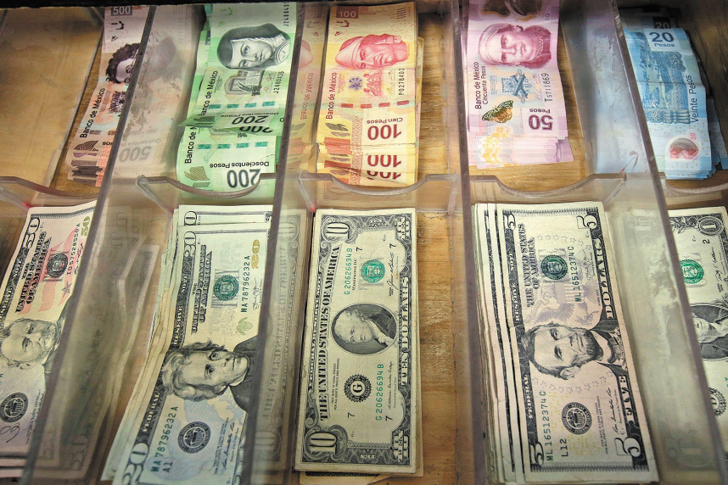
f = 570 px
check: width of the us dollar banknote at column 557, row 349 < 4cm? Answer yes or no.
No
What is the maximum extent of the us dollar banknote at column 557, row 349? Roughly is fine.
15cm
